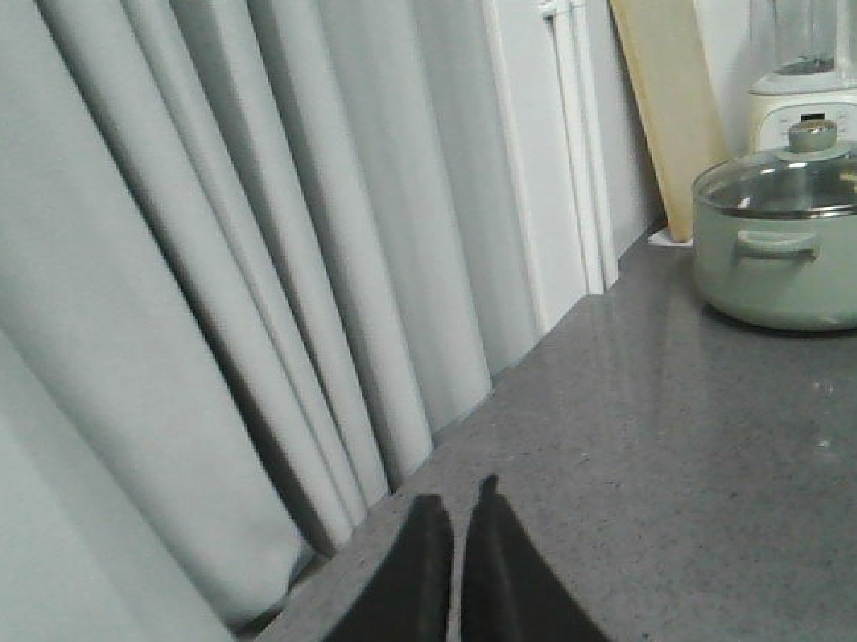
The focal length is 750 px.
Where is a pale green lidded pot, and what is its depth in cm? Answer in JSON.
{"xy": [824, 228], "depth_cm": 68.5}
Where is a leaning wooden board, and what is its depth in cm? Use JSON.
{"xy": [672, 107], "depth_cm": 98.1}
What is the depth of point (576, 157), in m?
0.870
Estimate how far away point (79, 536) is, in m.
0.416
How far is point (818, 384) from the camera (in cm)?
67.7
